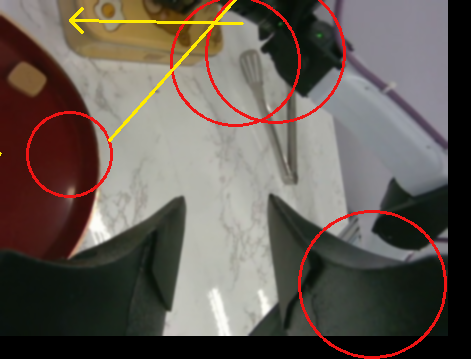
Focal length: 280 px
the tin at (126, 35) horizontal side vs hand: Left
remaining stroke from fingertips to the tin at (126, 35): 7.9 in
